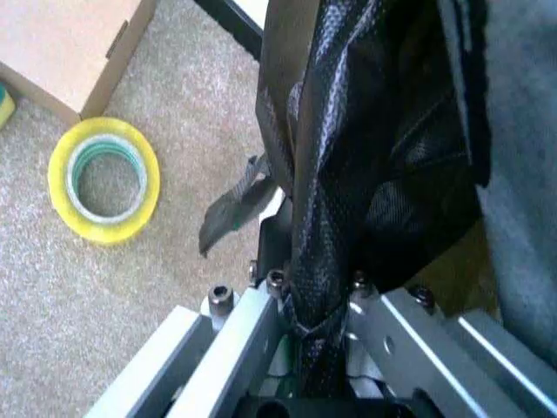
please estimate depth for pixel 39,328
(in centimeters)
approx. 33.9 centimeters
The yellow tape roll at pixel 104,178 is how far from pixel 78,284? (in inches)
approx. 4.3 inches
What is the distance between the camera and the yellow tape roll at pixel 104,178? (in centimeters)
approx. 39.3 centimeters
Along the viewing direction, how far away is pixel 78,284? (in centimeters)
approx. 36.2 centimeters
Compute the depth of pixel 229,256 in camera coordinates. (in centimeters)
approx. 45.1 centimeters
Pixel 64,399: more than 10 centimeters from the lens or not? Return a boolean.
true
